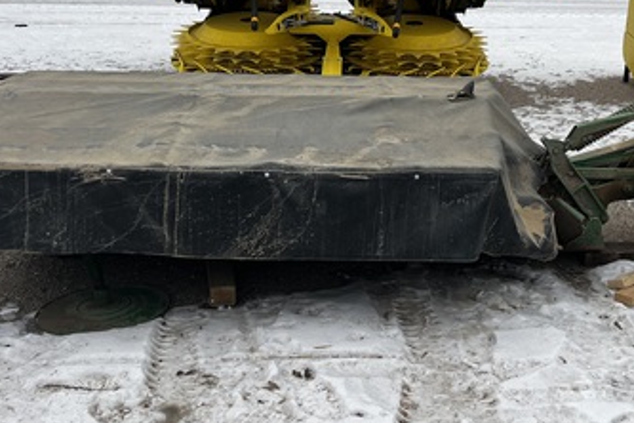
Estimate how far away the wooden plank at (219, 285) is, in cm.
312.1
